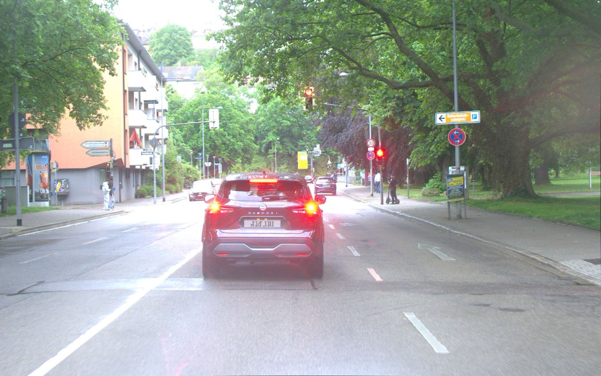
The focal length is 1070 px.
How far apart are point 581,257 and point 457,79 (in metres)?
29.1

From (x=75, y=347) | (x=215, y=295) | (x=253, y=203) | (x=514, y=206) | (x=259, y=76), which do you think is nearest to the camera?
(x=75, y=347)

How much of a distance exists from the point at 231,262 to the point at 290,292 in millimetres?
1141

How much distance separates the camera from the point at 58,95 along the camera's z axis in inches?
1707

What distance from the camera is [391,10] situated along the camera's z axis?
1718 inches

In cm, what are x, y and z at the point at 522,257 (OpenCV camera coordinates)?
(444, 143, 2125)

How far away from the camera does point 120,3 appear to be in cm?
5119

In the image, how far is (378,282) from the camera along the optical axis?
1564 cm

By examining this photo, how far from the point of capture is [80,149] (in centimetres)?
7101

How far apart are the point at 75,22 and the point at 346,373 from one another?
118 feet

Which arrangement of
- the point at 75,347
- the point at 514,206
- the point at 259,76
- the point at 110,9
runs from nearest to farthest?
the point at 75,347
the point at 514,206
the point at 110,9
the point at 259,76

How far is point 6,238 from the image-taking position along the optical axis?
3054 cm

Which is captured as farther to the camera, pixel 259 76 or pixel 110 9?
pixel 259 76

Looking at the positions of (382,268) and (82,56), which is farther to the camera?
(82,56)

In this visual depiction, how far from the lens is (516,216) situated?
36203mm

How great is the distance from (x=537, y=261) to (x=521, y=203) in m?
24.7

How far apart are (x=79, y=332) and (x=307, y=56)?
128 ft

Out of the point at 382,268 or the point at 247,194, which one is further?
the point at 382,268

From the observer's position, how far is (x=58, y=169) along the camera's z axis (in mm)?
58445

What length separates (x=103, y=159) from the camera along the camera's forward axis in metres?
71.1

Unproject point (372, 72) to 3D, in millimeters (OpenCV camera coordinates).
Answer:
(3396, -5109, 49429)

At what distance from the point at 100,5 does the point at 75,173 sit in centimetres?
2917

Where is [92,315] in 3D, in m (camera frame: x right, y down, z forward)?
(-2.27, 1.44, 11.83)
